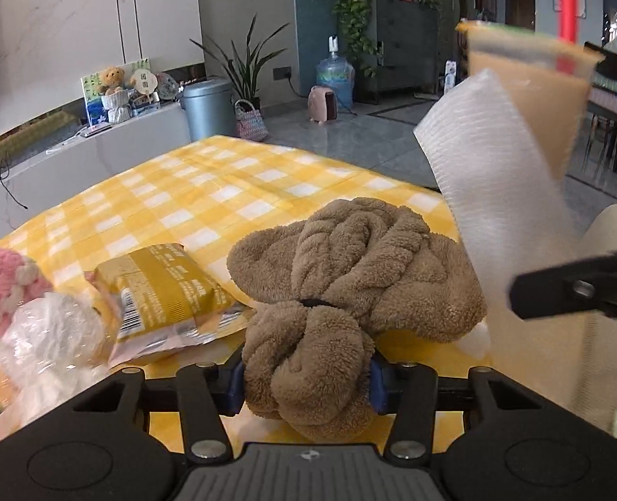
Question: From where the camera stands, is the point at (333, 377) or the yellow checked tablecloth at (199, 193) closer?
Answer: The point at (333, 377)

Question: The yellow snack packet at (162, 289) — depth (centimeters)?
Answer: 17.4 centimeters

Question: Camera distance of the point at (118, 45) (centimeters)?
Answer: 131.5 centimeters

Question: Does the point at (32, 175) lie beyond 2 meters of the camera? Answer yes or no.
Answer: No

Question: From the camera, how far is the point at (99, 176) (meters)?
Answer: 1.342 meters

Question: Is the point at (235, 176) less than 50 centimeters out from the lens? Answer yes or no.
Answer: Yes

